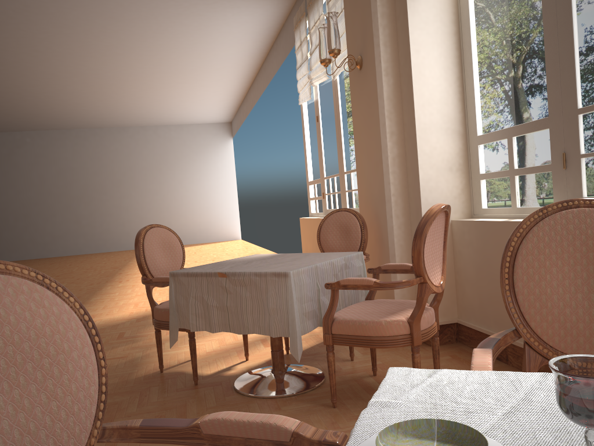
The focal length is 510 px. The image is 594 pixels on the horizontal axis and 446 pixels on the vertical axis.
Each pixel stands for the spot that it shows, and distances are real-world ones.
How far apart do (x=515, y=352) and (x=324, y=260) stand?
1.16m

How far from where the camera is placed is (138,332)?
443 centimetres

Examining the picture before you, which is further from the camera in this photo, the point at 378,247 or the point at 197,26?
the point at 197,26

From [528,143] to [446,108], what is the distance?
0.68 m

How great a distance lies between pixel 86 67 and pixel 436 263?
31.4 ft

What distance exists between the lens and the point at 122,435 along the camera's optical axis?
90 cm

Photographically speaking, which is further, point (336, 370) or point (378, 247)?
point (378, 247)

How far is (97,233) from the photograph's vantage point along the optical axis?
16.6m

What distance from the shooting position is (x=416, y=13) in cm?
323

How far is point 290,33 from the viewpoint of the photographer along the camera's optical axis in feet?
26.8

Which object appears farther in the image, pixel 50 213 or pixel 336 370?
pixel 50 213

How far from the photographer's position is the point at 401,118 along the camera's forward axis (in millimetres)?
3418

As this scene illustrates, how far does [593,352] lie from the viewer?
1.22m

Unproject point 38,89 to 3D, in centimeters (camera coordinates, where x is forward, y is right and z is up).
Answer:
(1131, -568, 308)

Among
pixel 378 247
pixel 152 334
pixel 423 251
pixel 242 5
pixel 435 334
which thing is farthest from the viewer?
pixel 242 5

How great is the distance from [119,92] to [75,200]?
18.5 ft

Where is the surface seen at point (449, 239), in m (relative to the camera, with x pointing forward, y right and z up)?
(3.32, 0.99, -0.07)

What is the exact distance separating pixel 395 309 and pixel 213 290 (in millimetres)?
911

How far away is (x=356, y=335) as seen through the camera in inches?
92.3

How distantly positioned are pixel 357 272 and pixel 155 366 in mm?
1512

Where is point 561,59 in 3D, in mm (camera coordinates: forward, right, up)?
(2463, 1268, 812)

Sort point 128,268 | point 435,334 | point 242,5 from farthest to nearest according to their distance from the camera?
point 128,268
point 242,5
point 435,334

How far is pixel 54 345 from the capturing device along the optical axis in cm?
80
